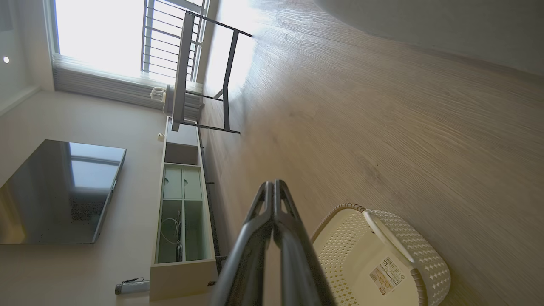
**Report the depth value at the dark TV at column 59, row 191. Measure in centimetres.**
157.1 centimetres.

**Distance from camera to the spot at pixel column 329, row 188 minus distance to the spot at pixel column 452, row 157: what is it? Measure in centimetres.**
28.2 centimetres.

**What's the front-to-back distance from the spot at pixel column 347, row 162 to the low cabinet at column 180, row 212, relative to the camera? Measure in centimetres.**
103.0 centimetres.

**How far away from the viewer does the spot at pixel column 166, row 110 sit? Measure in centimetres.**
305.2 centimetres.

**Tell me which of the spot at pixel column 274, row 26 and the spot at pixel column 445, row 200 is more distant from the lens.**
The spot at pixel column 274, row 26.

